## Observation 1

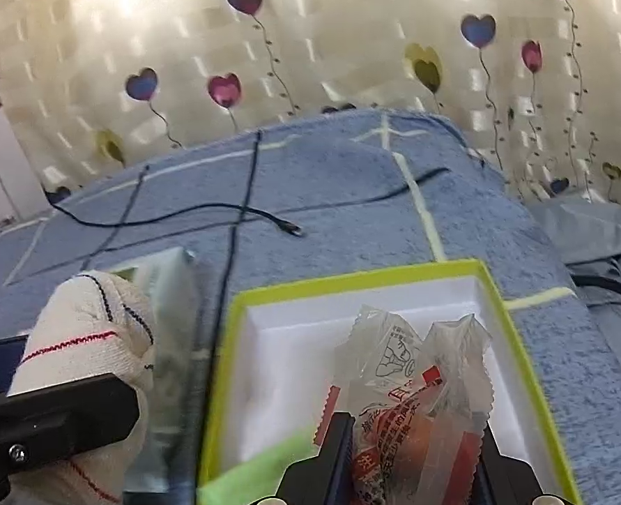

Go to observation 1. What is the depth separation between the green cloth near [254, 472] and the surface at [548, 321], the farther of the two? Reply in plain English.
The gap is 9.1 cm.
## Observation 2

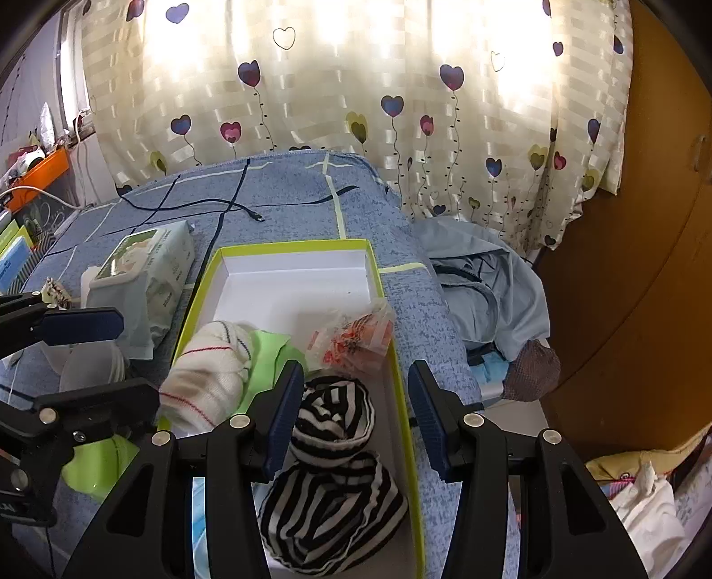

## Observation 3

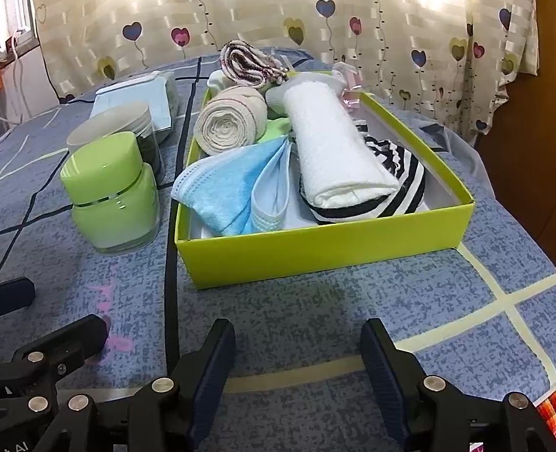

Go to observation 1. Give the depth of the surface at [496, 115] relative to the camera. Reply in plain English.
The depth is 53.4 cm.
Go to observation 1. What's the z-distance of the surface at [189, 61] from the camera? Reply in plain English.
Around 52.6 cm.
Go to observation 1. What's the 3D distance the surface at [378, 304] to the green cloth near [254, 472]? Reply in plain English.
roughly 14.5 cm
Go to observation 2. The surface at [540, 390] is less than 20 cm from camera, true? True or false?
False
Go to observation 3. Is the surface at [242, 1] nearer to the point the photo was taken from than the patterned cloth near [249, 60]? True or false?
False
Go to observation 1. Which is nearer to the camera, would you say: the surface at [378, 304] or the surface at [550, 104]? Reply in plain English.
Pretty sure it's the surface at [378, 304].
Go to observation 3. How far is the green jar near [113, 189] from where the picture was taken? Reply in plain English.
Around 14.0 cm.
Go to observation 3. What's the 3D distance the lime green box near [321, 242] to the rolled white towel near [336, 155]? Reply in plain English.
~4.8 cm
